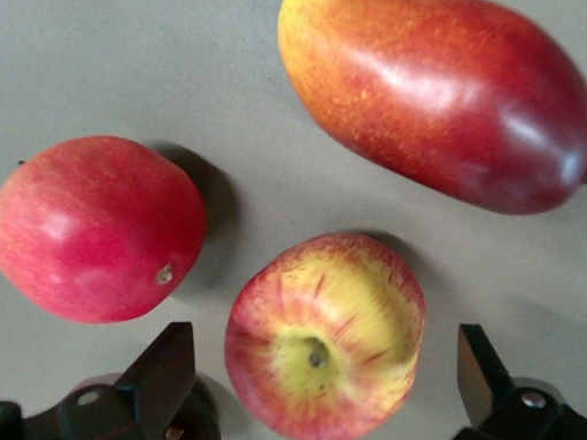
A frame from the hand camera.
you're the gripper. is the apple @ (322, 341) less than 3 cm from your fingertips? yes
